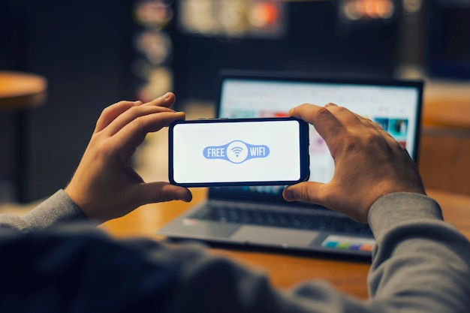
is the laptop screen at (323,91) behind the point at (187,124) depth-wise
a. Yes b. No
-> a
If you measured straight from the laptop keyboard at (280,219) to the laptop at (268,202) with a ruler, what would you get?
a. 0.11 meters b. 0.04 meters c. 0.17 meters d. 0.07 meters
-> d
What's the depth to the laptop?
a. 2.37 meters b. 1.48 meters
-> b
How far away does the laptop keyboard sit from the point where this was shot?
a. 2.37 meters b. 1.42 meters
-> b
Camera distance of the point at (227,76)?
a. 1.50 meters b. 0.49 meters c. 0.85 meters d. 2.65 meters
-> a
Looking at this photo, what's the depth of the point at (251,193)?
a. 1.48 meters b. 0.74 meters
-> a
How far from the camera would you say the point at (247,213) is?
a. 1.44 meters b. 2.04 meters c. 0.71 meters d. 1.01 meters
-> a
